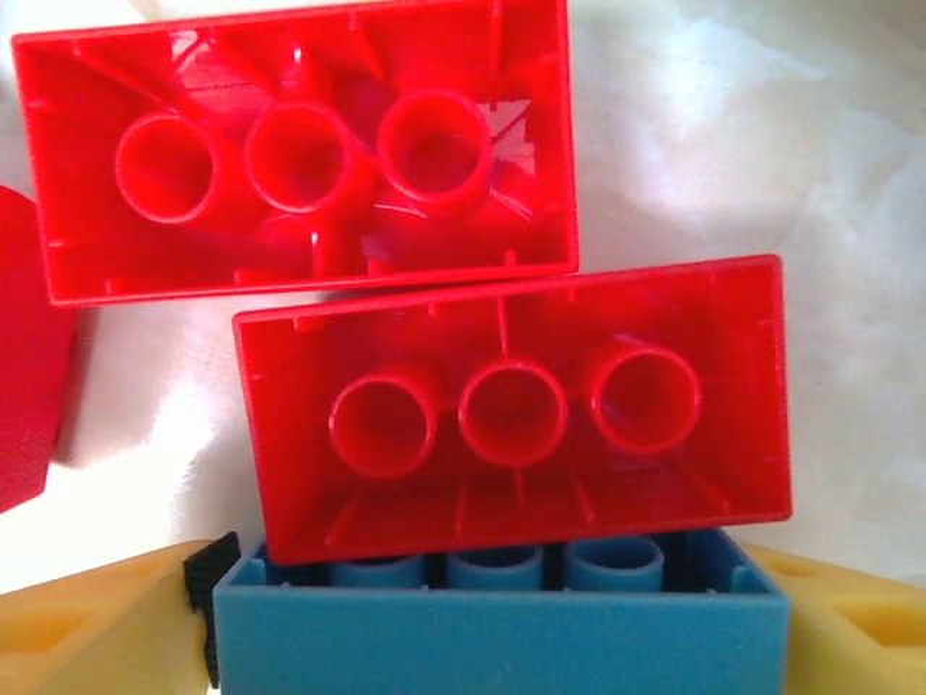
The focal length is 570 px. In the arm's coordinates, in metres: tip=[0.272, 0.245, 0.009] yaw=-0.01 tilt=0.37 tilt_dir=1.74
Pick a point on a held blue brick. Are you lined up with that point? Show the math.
Held blue brick: pixel (498, 645)
Where the gripper would land: (467, 568)
Error right in the picture: about 0.006 m
Error up in the picture: about 0.007 m (as if seen from straight overhead; perspective puts the point's pixel below the landing spot)
Picture right, in the arm's axes = (cos(yaw), sin(yaw)) = (cos(-0.01), sin(-0.01)) = (1.000, -0.010)
Picture up, in the arm's axes = (-sin(yaw), cos(yaw)) = (0.010, 1.000)
Move = error right * picture right + error up * picture up = 0.006 * (1.000, -0.010) + 0.007 * (0.010, 1.000) = (0.006, 0.007) m
New position = tip + move = (0.272, 0.245) + (0.006, 0.007) = (0.278, 0.252) m
Distance to move = sqrt(0.006^2 + 0.007^2) = 0.009 m
Lined up (within 0.02 m)? 0.009 < 0.02, so yes
